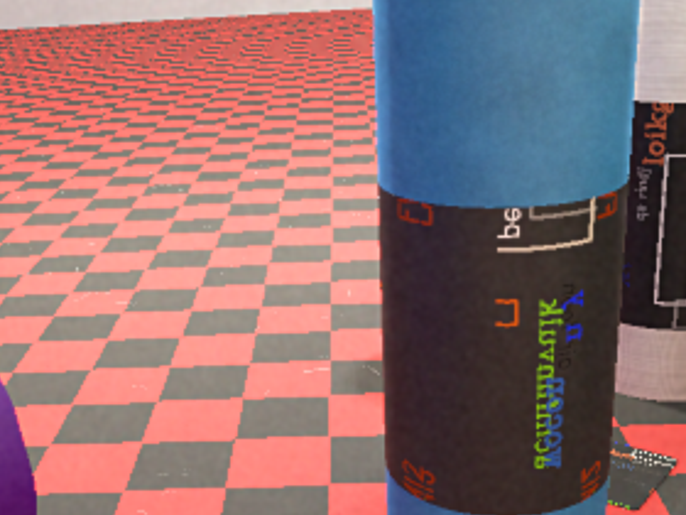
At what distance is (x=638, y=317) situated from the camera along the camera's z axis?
531 millimetres

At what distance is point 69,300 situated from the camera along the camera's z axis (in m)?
0.73

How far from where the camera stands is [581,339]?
13.79 inches

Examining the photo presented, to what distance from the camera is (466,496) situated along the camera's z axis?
14.36 inches

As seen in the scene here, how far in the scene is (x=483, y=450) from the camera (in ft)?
1.17

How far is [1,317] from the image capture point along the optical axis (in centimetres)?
70.2

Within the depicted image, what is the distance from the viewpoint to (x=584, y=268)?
0.34 metres
